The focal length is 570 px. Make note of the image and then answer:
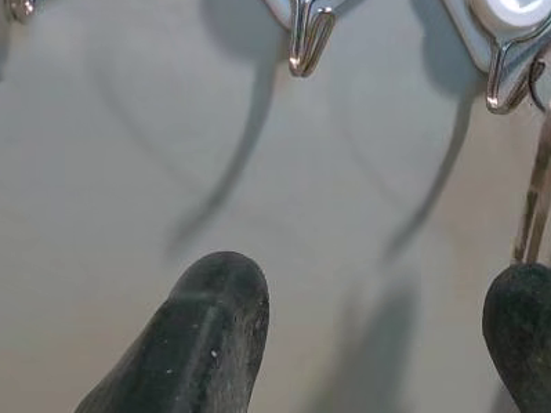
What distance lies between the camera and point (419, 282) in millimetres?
164

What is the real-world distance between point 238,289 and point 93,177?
6.3cm

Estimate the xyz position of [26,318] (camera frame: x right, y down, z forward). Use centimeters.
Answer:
(-5.8, 2.6, 13.6)

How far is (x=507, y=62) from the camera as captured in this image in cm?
15.7

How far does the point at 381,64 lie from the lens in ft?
0.487

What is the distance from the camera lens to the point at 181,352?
0.068 m

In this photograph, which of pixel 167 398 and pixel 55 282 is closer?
pixel 167 398

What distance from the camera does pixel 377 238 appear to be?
0.518 ft

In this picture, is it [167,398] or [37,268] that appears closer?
[167,398]

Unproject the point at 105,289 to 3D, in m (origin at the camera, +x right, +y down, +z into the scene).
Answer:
(-0.041, 0.020, 0.140)

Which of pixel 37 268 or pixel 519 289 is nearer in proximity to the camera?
pixel 519 289

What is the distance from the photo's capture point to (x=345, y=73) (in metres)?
0.146

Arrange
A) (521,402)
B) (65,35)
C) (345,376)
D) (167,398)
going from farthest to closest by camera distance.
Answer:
(345,376) > (65,35) > (521,402) > (167,398)

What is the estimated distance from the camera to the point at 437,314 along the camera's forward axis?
168mm

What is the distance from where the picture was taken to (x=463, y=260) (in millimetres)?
167

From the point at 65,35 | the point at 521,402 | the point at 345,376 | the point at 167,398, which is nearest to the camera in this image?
the point at 167,398

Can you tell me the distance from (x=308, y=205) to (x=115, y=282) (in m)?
0.052

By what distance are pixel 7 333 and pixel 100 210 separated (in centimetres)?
3.5

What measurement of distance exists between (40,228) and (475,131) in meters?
0.118

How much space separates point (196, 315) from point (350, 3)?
99mm

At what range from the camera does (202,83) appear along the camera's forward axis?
138mm

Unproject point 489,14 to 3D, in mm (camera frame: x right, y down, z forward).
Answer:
(59, -53, 152)

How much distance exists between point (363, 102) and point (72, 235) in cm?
8.0
